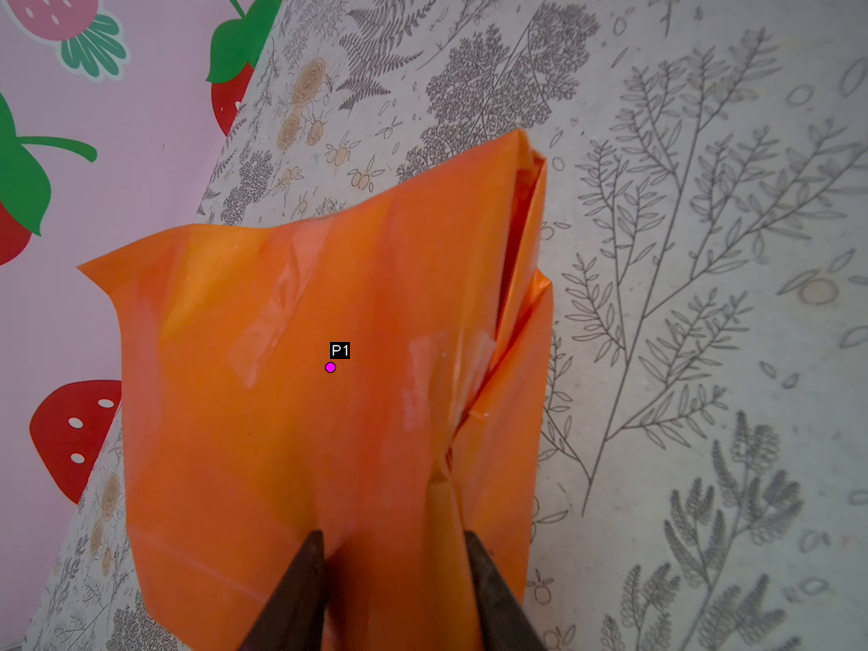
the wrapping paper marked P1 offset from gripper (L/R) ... 2 centimetres to the left
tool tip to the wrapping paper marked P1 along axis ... 3 centimetres
